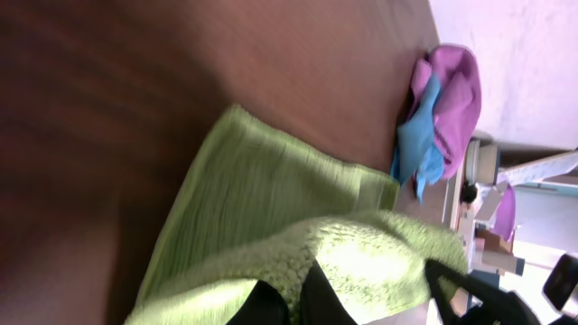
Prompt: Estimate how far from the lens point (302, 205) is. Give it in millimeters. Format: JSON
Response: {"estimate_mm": 207}

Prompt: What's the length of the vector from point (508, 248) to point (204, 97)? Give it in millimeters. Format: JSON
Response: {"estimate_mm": 2067}

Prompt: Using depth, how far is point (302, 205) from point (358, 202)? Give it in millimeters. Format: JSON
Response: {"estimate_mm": 92}

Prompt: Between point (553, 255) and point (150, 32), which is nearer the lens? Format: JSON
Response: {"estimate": "point (150, 32)"}

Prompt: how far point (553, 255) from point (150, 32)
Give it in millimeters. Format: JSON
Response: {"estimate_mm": 3716}

